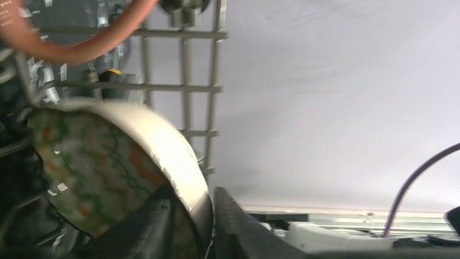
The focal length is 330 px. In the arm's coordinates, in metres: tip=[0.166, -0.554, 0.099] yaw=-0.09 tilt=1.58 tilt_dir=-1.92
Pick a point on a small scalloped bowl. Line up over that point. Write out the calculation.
Small scalloped bowl: at (114, 151)
Going straight down, the gripper lands at: (6, 190)
Offset right in the picture ≈ 0.000 m
Offset up in the picture ≈ -0.020 m (as if seen from straight overhead; perspective puts the point's pixel above the landing spot)
Picture right, in the arm's axes = (cos(yaw), sin(yaw)) = (cos(-0.09), sin(-0.09)) = (0.996, -0.090)
Picture up, in the arm's axes = (-sin(yaw), cos(yaw)) = (0.090, 0.996)
Move = offset right × picture right + offset up × picture up = 0.000 × (0.996, -0.090) + (-0.020) × (0.090, 0.996) = (-0.002, -0.020) m
Target = tip + move = (0.166, -0.554) + (-0.002, -0.020) = (0.164, -0.574) m
Distance to move = √((-0.002)² + (-0.020)²) = 0.02010 m
Lined up already (within 0.02 m)? 0.02010 ≥ 0.02, so no
